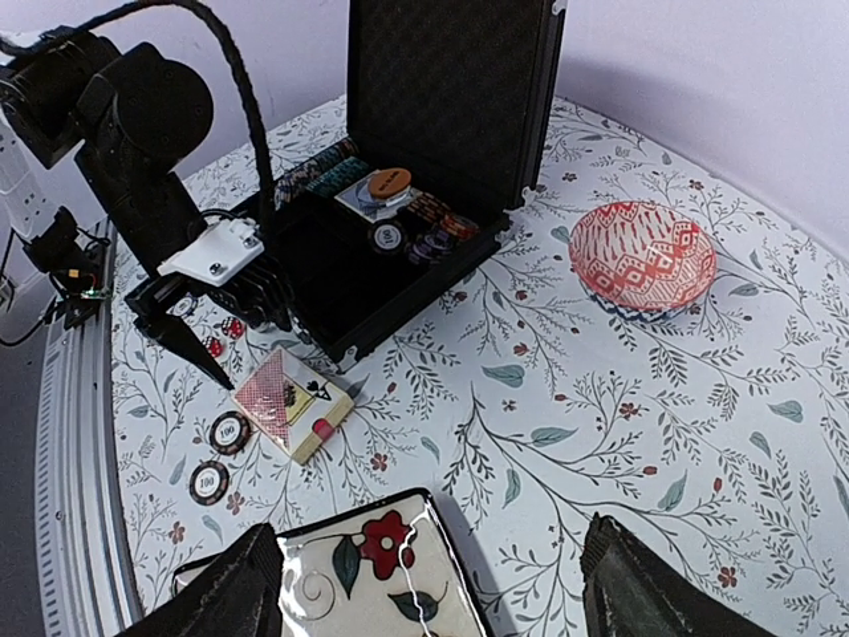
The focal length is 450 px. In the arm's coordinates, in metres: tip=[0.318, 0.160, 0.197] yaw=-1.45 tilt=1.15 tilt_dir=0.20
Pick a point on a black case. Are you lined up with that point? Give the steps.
Black case: at (453, 78)
Where the gripper would land if it went straight down: (493, 599)
Gap right in the image ≈ 0.019 m (measured parallel to the ground, though from here the point appears left of the landing spot)
Gap up in the image ≈ 0.423 m
Image right, in the arm's axes = (cos(yaw), sin(yaw)) = (cos(-1.45), sin(-1.45)) = (0.121, -0.993)
Image up, in the arm's axes = (-sin(yaw), cos(yaw)) = (0.993, 0.121)
Move = gap right * image right + gap up * image up = 0.019 * (0.121, -0.993) + 0.423 * (0.993, 0.121) = (0.422, 0.032) m
Goal = tip + move = (0.318, 0.160) + (0.422, 0.032) = (0.740, 0.192) m
Length of the move = sqrt(0.422^2 + 0.032^2) = 0.423 m
Lined up (within 0.02 m)? 0.423 >= 0.02, so no
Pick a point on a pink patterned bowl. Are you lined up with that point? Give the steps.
Pink patterned bowl: at (644, 259)
Where the gripper would land if it went straight down: (493, 599)
Gap right in the image ≈ 0.158 m
Gap up in the image ≈ 0.245 m
Image right, in the arm's axes = (cos(yaw), sin(yaw)) = (cos(-1.45), sin(-1.45)) = (0.121, -0.993)
Image up, in the arm's axes = (-sin(yaw), cos(yaw)) = (0.993, 0.121)
Move = gap right * image right + gap up * image up = 0.158 * (0.121, -0.993) + 0.245 * (0.993, 0.121) = (0.262, -0.127) m
Goal = tip + move = (0.318, 0.160) + (0.262, -0.127) = (0.580, 0.033) m
Length of the move = sqrt(0.262^2 + (-0.127)^2) = 0.291 m
Lined up (within 0.02 m)? 0.291 >= 0.02, so no
